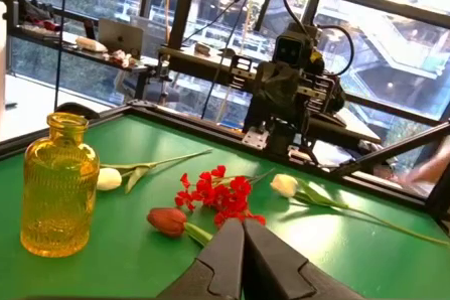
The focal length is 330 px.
Query: Which of these is closer to the viewer: the red tulip at <167, 218> or the stem at <389, 223>?
Result: the red tulip
